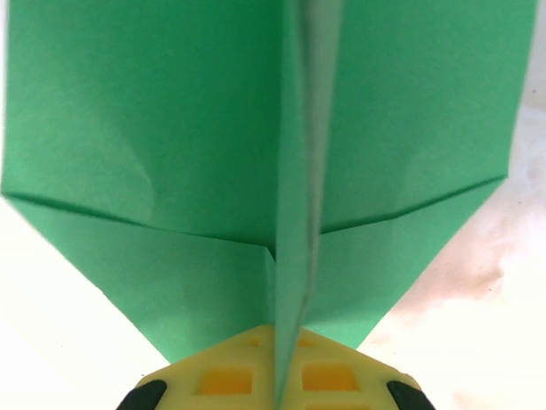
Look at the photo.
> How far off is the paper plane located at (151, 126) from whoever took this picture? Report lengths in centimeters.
7.8 centimeters
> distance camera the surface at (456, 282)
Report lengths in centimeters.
9.3 centimeters
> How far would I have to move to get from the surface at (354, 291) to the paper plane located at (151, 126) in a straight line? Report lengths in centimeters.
6.5 centimeters
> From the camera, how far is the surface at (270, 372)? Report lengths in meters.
0.066 meters
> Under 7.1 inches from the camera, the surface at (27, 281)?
yep
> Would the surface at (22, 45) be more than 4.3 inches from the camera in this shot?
nope
